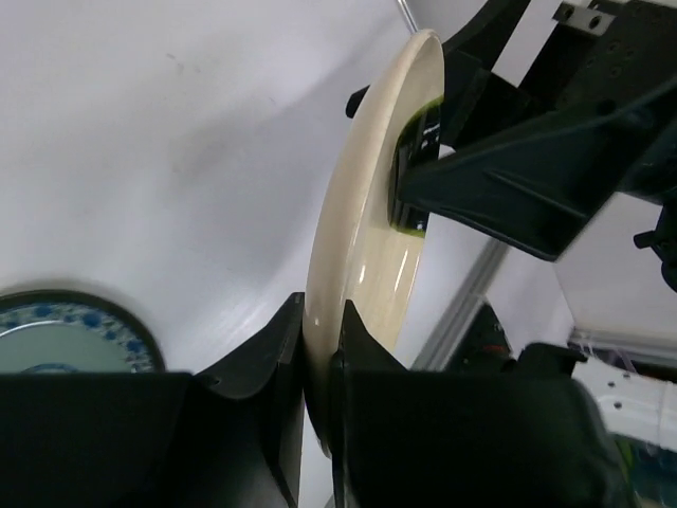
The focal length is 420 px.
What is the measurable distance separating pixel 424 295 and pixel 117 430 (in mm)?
511

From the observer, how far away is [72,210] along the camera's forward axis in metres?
0.284

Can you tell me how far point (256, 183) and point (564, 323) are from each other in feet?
2.211

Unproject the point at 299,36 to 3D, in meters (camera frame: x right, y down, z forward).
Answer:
(-0.038, -0.217, 0.405)

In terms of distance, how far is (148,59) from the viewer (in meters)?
0.316

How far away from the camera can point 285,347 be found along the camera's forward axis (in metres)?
0.096

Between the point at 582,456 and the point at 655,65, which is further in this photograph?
the point at 655,65

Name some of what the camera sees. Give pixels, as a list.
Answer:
- cream plate (365,243)

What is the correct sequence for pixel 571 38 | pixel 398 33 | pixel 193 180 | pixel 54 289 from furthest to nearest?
pixel 398 33, pixel 193 180, pixel 54 289, pixel 571 38

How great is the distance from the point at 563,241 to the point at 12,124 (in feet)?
1.077

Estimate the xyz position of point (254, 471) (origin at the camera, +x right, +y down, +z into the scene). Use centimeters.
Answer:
(-1.3, 3.4, 6.5)

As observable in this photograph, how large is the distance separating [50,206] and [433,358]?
17.26 inches

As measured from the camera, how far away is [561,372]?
0.454 m

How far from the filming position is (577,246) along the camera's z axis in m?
0.675

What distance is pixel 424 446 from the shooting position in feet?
0.102

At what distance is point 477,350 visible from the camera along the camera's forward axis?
1.888 ft

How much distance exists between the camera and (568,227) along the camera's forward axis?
0.592 feet

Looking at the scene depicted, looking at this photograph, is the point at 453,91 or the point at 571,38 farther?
the point at 453,91
